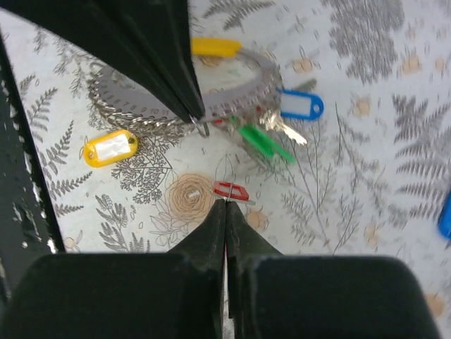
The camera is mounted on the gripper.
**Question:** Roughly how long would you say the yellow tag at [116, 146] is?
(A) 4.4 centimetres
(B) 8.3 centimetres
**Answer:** (A) 4.4 centimetres

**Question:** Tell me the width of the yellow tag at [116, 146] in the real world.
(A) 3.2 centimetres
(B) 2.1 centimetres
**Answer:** (B) 2.1 centimetres

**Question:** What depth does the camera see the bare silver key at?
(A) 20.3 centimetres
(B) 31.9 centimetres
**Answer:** (A) 20.3 centimetres

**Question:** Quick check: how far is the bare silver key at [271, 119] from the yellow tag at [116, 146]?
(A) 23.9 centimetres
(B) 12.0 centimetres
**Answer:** (B) 12.0 centimetres

